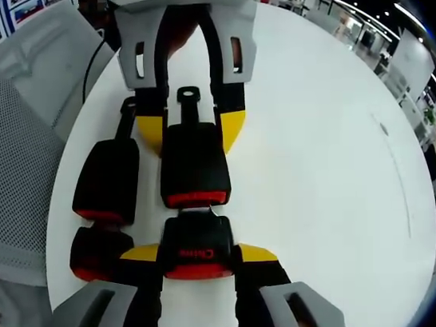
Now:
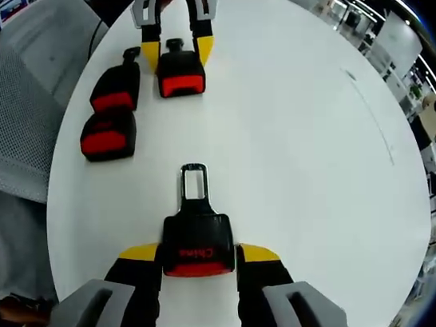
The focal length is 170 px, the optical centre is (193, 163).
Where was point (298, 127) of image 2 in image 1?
[329, 233]
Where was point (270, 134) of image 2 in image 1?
[297, 252]
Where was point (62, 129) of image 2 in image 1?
[52, 209]
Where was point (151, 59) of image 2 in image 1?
[152, 140]
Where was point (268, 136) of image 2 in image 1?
[294, 254]
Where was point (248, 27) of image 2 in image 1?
[281, 65]
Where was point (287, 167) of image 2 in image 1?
hidden
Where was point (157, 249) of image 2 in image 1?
on the gripper
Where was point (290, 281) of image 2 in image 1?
on the gripper
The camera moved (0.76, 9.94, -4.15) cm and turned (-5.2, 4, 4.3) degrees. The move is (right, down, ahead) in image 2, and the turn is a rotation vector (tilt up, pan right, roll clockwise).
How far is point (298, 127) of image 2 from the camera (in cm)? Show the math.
In image 1: (329, 233)
Lens distortion: too large to triangulate
Depth by eye ~ 18.8 cm
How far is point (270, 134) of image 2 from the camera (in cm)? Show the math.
In image 1: (297, 252)
Lens distortion: too large to triangulate
Depth by eye ~ 18.0 cm
